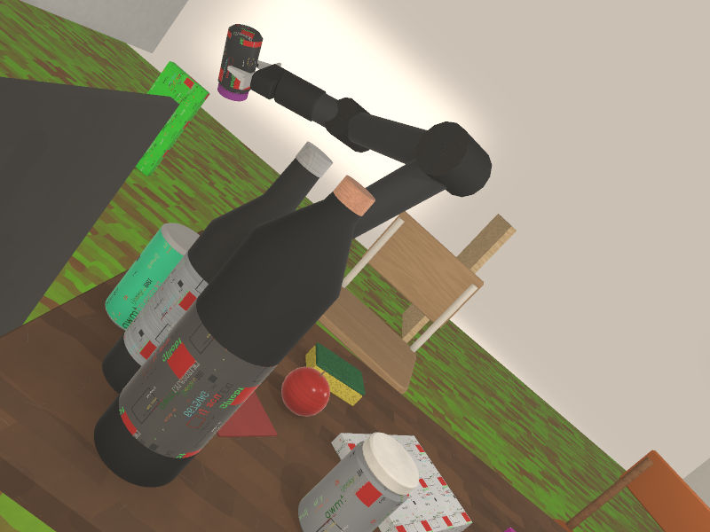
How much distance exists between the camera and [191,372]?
42.7 centimetres

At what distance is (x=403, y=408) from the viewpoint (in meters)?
0.976

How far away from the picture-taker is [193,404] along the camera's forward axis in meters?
0.435

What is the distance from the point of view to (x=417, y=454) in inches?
32.38

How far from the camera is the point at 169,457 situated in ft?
1.500

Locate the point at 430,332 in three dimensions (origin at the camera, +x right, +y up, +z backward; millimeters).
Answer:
(298, -263, -2143)

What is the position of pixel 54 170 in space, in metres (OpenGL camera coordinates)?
(-0.399, 0.127, -0.724)

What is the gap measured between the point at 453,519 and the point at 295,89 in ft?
2.354

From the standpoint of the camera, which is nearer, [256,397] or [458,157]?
[458,157]

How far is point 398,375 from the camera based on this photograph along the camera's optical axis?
185.5cm

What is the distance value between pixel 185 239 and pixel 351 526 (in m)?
0.343

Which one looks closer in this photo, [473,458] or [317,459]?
[317,459]

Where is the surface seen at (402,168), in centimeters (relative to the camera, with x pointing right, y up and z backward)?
(6.0, 12.4, -69.1)

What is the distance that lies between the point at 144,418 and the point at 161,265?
0.188m

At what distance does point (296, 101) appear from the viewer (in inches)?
37.02

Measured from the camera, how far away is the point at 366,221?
71.6 cm

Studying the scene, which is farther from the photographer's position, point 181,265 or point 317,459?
point 317,459

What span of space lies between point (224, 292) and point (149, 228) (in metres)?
2.235

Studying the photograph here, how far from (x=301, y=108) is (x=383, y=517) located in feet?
2.202

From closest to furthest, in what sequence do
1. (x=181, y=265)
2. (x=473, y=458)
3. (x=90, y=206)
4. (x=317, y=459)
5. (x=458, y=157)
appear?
(x=181, y=265) < (x=458, y=157) < (x=317, y=459) < (x=90, y=206) < (x=473, y=458)

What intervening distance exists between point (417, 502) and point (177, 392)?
416 millimetres

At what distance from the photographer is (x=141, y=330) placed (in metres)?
0.518

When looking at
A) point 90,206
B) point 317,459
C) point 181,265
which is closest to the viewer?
point 181,265
